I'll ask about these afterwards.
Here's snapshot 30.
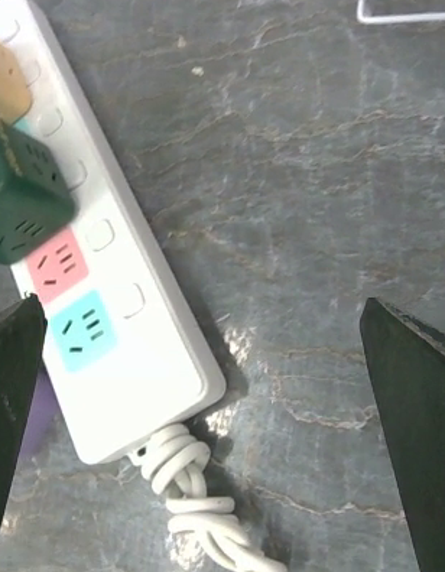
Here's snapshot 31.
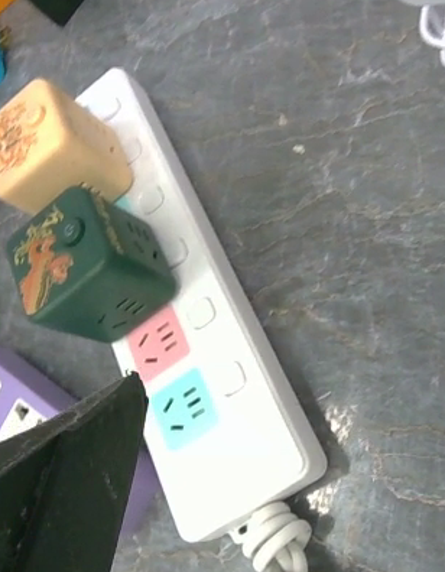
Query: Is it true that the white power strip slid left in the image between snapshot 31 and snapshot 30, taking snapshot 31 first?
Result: Yes
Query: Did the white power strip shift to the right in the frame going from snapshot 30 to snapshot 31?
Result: Yes
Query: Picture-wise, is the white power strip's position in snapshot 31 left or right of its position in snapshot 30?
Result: Right
